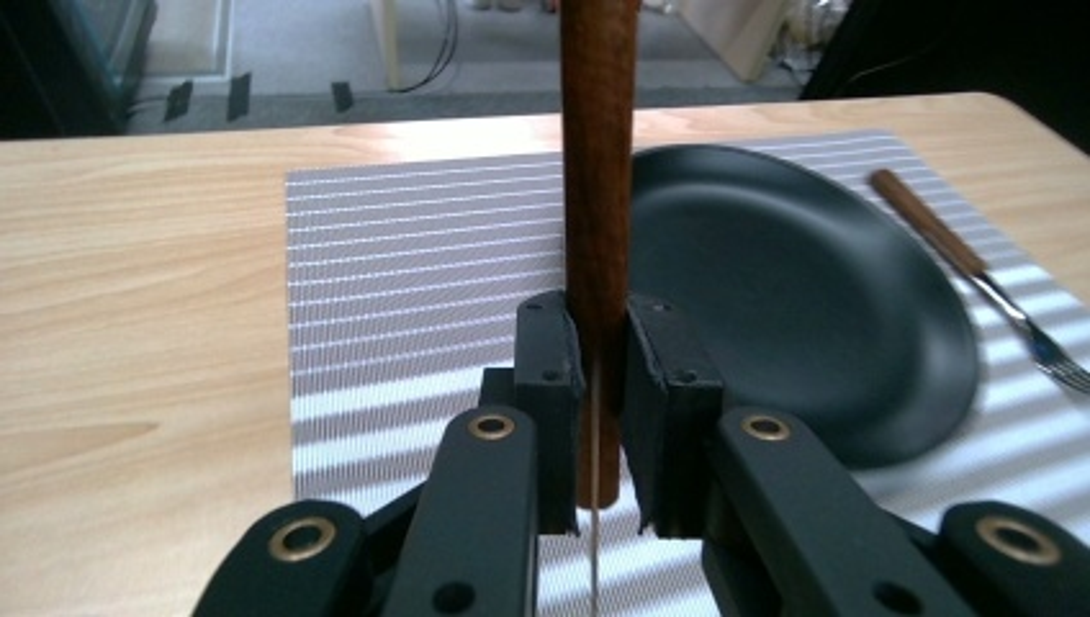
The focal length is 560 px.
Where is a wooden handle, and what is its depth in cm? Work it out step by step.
Location: (906, 201)
Edges: (876, 172), (978, 274)
Size in the image = sqrt((978 - 876)^2 + (274 - 172)^2) = 144 px
True size ≈ 9.3 cm
Depth = focal length * true size / size in the image = 560 * 9.3 / 144 = 36.2 cm
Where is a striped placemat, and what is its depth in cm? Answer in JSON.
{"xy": [425, 240], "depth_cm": 29.9}
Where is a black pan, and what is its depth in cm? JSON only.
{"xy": [816, 296], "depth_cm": 30.1}
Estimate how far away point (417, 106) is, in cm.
150.2
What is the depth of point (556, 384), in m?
0.076
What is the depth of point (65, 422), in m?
0.213
